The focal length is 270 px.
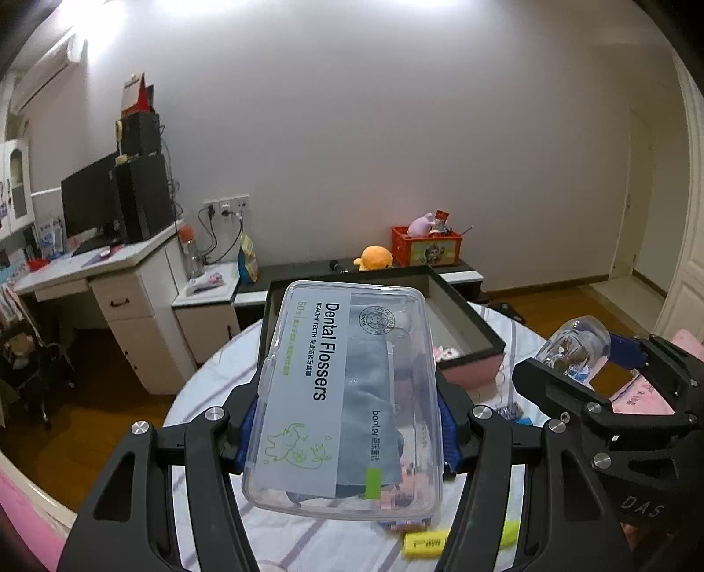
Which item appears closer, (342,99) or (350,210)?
(342,99)

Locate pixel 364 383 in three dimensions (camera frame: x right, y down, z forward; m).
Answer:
(0.006, 0.030, 0.083)

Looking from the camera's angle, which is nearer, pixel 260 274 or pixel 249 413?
pixel 249 413

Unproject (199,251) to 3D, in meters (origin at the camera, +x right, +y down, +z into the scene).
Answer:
(-0.783, -0.208, 1.296)

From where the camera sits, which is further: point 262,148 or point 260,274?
point 260,274

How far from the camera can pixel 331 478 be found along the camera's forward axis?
0.06 meters

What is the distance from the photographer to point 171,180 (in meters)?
1.10

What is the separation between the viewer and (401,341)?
0.10m

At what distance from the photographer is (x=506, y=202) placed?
1.45 m

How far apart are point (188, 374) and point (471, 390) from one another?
1237 millimetres

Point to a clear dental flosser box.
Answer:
(348,396)

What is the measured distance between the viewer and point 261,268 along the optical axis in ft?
4.55

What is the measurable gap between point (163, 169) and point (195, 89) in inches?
17.34

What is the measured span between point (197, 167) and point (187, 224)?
0.988ft

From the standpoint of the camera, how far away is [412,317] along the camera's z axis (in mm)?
103

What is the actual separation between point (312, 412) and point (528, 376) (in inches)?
3.74

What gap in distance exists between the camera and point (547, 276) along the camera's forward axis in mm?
1796

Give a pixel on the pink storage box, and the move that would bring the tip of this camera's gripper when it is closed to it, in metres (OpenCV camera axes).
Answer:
(461, 325), offset (0.168, 0.017, 0.233)

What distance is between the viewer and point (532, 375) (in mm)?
95
